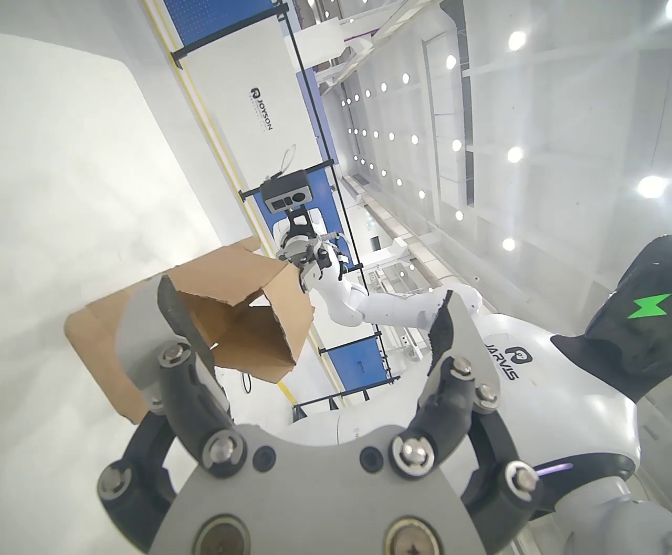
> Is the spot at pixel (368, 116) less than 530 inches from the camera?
yes
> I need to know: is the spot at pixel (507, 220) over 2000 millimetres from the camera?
yes
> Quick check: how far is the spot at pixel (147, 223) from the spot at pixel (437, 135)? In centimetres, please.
595.7 centimetres
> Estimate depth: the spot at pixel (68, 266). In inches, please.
10.6 inches
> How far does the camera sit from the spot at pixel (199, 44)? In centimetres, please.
220.8 centimetres
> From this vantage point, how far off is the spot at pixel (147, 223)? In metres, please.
0.429 metres
